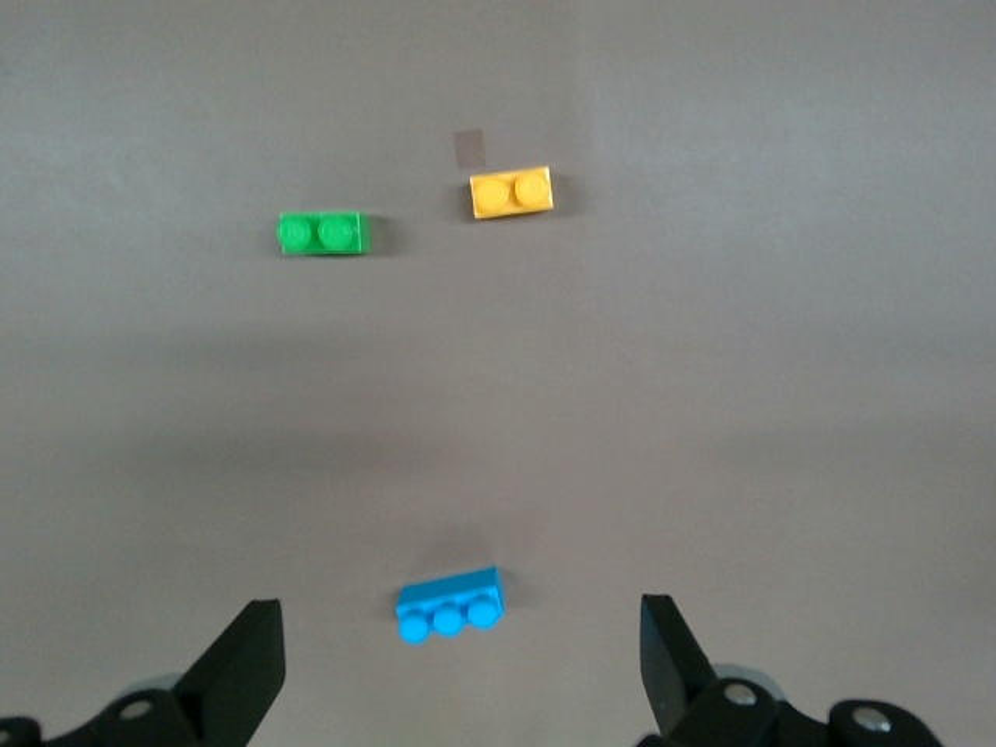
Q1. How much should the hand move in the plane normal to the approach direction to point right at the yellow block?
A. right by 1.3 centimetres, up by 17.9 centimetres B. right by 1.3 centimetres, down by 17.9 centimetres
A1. A

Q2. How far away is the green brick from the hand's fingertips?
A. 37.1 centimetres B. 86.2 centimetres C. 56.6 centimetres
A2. A

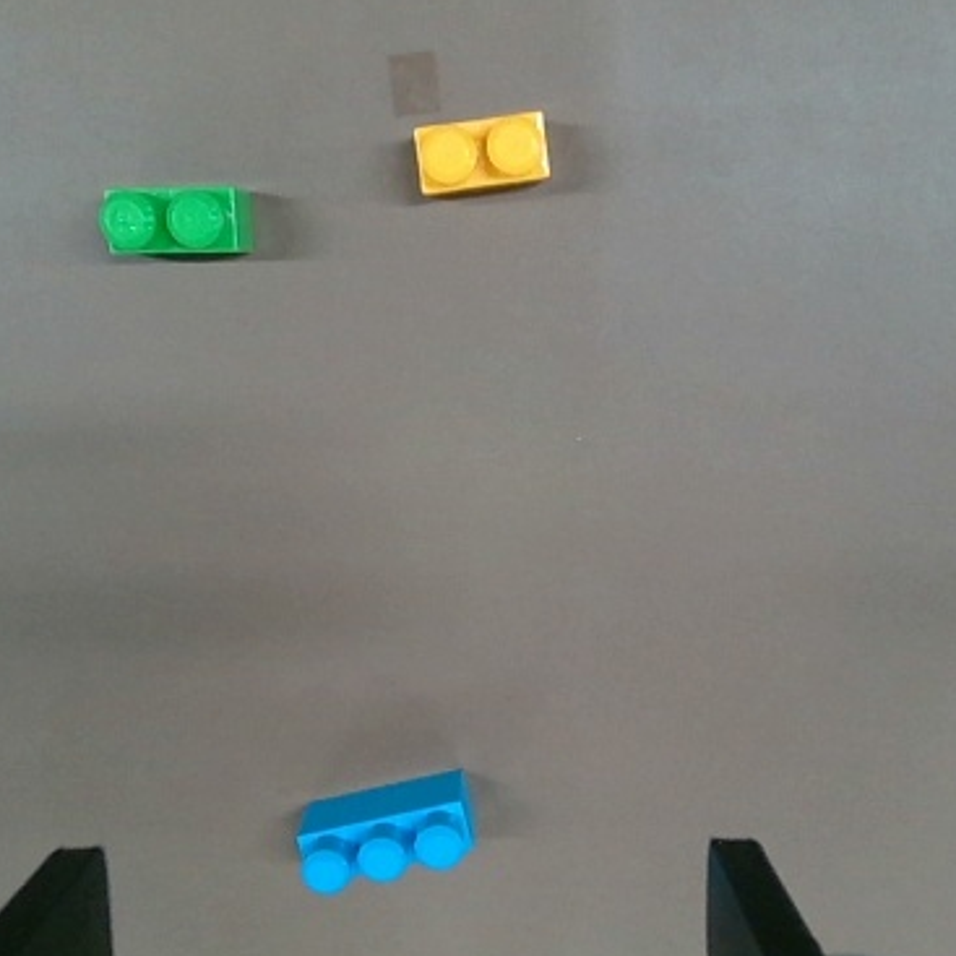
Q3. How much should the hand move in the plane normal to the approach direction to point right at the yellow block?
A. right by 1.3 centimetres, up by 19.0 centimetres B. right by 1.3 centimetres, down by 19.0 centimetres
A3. A

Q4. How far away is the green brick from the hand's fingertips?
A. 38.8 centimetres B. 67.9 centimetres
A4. A

